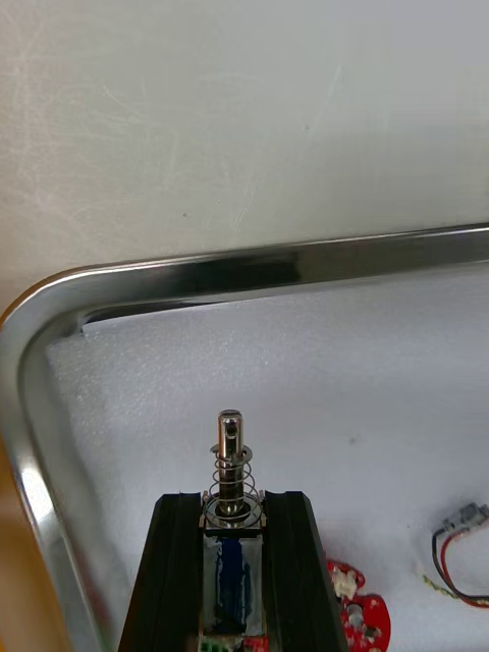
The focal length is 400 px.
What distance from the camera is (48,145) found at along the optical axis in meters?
0.125

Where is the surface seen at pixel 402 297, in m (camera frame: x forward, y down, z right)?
(0.147, -0.007, 0.062)

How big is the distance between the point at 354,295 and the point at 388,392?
1.72 inches

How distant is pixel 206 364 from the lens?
14.8 centimetres

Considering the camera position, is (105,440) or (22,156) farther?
(105,440)

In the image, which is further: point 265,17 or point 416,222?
point 416,222

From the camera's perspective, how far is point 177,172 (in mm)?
130

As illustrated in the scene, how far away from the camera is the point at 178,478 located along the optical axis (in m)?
0.162

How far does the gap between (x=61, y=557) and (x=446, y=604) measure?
0.187 meters

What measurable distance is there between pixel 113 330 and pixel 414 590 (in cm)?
19.1

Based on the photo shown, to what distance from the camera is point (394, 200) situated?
0.456ft

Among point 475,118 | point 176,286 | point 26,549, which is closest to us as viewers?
point 176,286

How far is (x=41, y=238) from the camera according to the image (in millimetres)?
133

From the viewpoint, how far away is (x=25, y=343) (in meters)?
0.114

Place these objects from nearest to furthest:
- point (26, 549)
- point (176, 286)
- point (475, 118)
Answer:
point (176, 286)
point (475, 118)
point (26, 549)

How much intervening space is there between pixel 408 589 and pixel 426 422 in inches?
3.73

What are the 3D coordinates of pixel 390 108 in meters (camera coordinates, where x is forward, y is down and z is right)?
(0.130, -0.068, 0.051)

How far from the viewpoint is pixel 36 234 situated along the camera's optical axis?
0.132m

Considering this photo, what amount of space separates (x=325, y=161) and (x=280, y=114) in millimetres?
21

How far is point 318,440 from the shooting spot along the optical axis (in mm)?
162

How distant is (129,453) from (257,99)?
0.443ft

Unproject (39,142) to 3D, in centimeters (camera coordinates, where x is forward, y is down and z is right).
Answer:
(12.4, -5.5, -6.1)

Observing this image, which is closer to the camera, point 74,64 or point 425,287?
point 74,64
